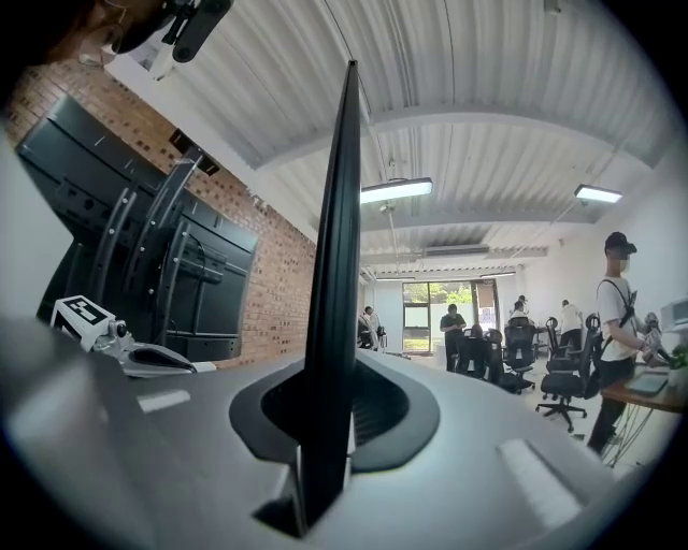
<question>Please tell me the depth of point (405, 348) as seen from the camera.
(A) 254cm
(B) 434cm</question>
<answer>(B)</answer>
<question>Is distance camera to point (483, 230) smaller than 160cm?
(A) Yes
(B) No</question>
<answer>(B)</answer>
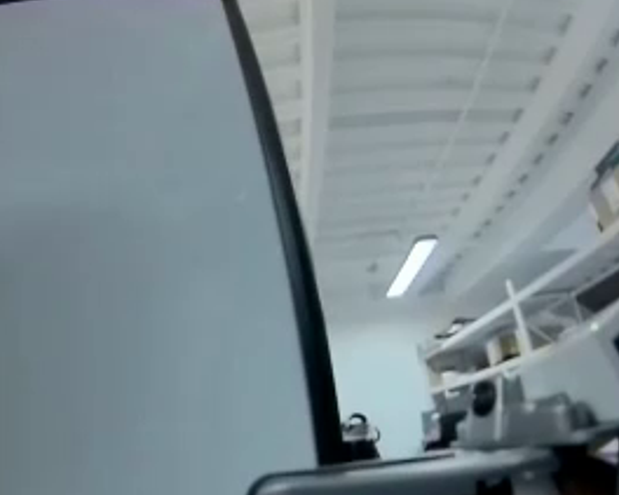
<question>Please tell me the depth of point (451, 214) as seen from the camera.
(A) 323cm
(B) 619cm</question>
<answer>(A)</answer>
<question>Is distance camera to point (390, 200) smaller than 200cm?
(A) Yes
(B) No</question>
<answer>(B)</answer>
